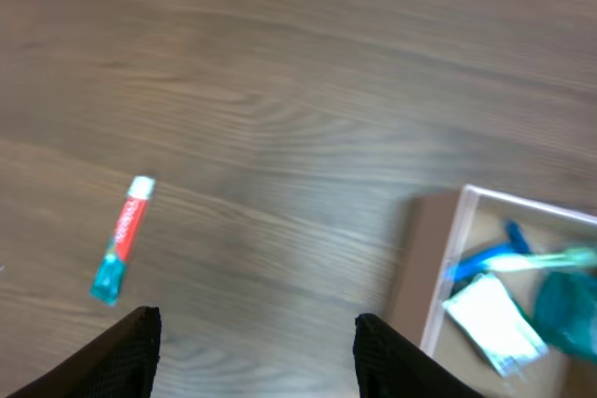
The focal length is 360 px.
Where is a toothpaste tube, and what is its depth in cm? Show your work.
Position in the image: (113, 269)
Edges: (102, 299), (143, 175)
Size in the image = sqrt((143 - 102)^2 + (299 - 175)^2) = 131 px
Actual size: about 14.5 cm
Distance = focal length * actual size / size in the image = 360 * 14.5 / 131 = 39.8 cm
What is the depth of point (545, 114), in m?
0.380
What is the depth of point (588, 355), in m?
0.308
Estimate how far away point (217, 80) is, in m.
0.407
